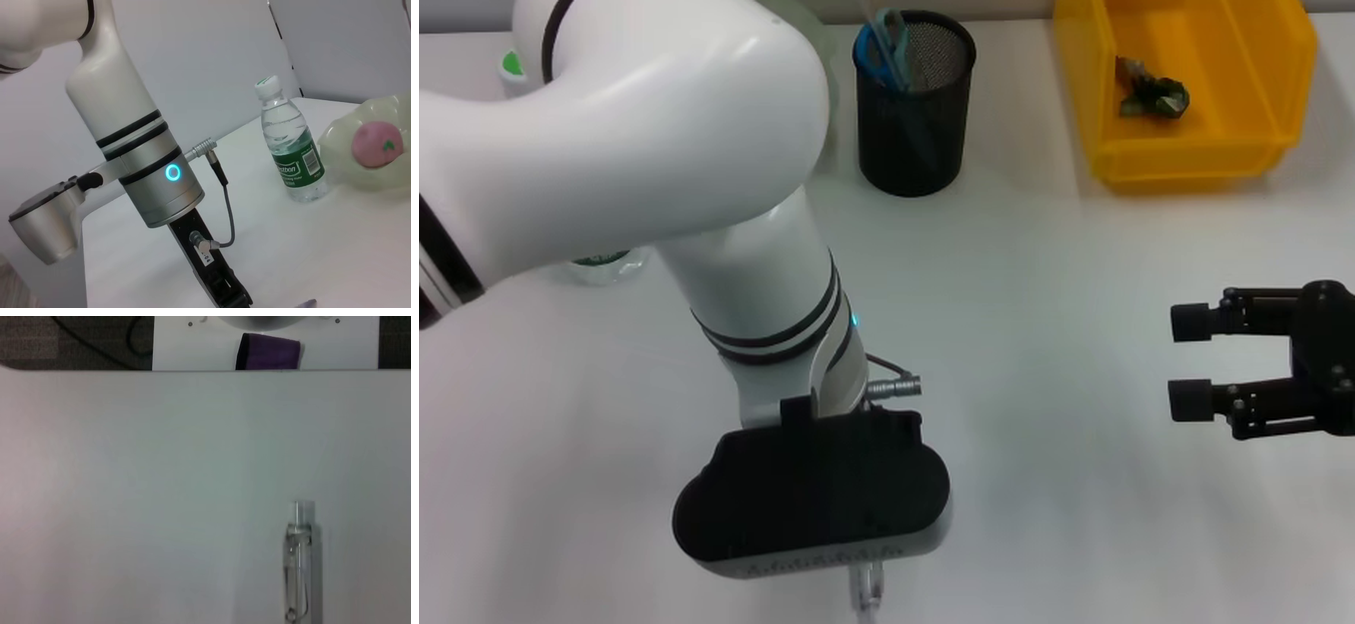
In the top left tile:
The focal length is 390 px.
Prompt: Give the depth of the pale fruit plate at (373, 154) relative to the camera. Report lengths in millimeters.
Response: Approx. 534 mm.

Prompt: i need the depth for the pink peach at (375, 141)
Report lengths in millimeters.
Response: Approx. 530 mm.

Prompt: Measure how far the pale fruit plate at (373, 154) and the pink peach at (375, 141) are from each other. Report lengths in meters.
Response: Approx. 0.017 m.

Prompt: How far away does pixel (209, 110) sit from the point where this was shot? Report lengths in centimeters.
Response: Approx. 94.4 cm.

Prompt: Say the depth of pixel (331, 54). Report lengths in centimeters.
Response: Approx. 79.8 cm.

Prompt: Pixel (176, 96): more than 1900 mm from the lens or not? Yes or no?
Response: No.

